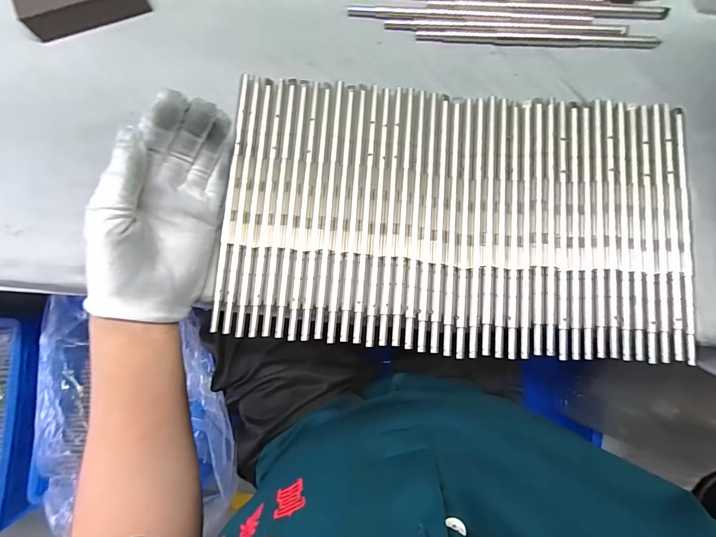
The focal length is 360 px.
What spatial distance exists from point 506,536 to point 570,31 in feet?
1.26

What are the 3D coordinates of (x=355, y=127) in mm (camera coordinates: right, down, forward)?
(-2, -118, 298)

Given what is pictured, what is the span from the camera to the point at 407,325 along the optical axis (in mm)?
277

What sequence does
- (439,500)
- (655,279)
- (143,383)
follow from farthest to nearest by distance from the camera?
(655,279)
(143,383)
(439,500)

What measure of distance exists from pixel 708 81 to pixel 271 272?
16.15 inches

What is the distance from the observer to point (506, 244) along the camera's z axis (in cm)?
28.7

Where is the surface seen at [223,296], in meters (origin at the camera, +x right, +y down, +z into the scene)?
(-0.104, 0.021, 0.276)

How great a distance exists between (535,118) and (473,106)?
5.4 cm

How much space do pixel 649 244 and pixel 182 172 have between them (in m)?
0.37

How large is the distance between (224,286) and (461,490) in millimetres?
208

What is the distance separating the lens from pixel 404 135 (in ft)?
0.98

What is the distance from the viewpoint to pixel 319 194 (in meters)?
0.29

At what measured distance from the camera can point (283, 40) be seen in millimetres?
317

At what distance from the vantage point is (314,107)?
30.0 cm

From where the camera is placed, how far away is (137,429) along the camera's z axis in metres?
0.26

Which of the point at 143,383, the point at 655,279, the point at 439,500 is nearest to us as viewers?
the point at 439,500

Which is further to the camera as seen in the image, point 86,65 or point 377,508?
point 86,65

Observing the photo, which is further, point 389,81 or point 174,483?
point 389,81

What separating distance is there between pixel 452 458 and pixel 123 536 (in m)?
0.23

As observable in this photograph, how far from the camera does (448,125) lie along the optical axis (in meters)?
0.30

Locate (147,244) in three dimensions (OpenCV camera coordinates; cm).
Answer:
(-14.0, -1.6, 23.8)

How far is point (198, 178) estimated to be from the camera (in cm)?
27.2
